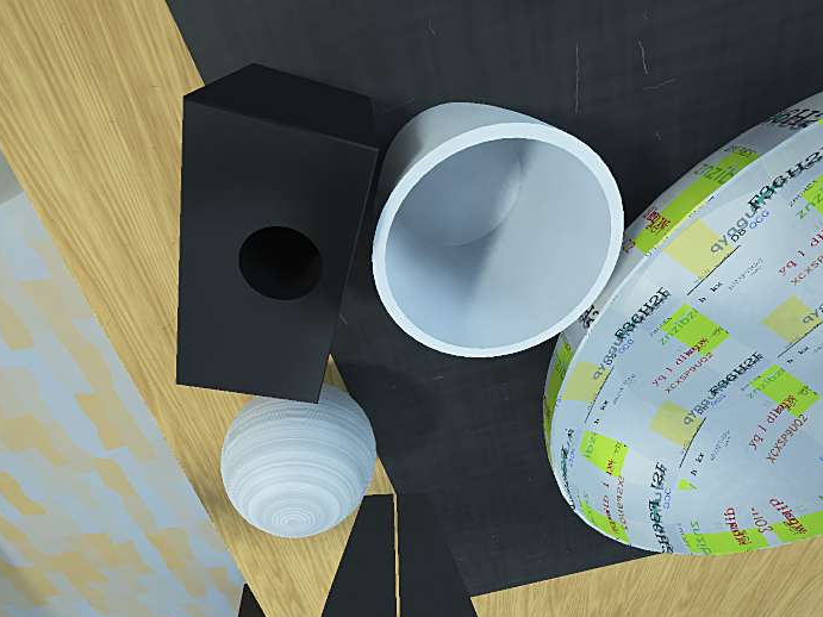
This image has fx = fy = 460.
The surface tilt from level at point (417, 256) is 84°.
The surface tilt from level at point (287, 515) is 9°.
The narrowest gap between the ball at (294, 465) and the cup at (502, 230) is 6.4 centimetres.
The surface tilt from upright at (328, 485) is 54°.
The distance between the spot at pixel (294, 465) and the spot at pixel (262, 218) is 10.5 centimetres.
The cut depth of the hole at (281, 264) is 3.3 centimetres.
